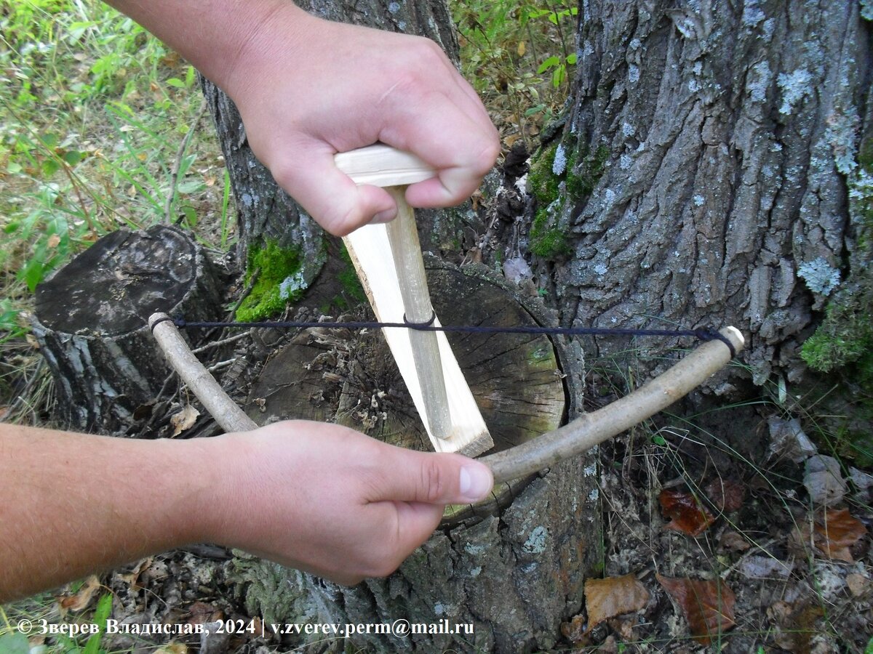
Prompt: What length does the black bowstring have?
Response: 33 centimetres.

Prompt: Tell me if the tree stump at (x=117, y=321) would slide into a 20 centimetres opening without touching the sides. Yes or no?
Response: Yes.

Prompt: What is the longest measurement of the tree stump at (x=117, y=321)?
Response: 21 centimetres.

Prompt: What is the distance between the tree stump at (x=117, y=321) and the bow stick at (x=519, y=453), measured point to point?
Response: 44 centimetres.

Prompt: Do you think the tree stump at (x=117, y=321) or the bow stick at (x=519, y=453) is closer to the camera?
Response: The bow stick.

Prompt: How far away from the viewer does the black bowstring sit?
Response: 49 centimetres.

